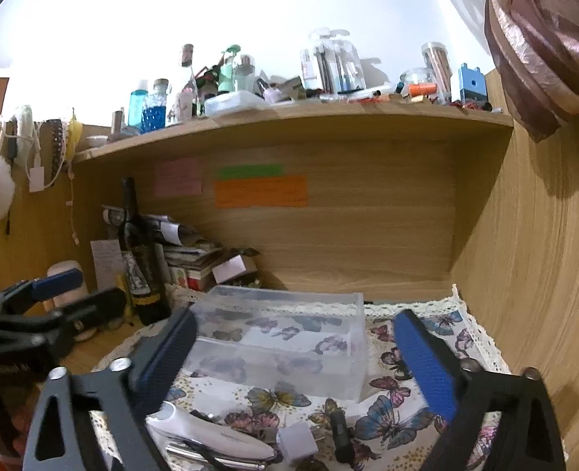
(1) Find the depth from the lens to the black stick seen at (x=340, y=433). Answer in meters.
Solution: Around 0.195 meters.
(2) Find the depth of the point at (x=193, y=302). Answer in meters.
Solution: Roughly 0.476 meters from the viewpoint.
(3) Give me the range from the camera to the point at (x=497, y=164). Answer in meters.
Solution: It's roughly 0.267 meters from the lens.
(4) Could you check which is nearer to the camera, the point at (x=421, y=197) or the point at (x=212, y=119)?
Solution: The point at (x=212, y=119) sits closer.
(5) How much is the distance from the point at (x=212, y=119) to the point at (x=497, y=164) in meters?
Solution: It comes to 0.408 meters.
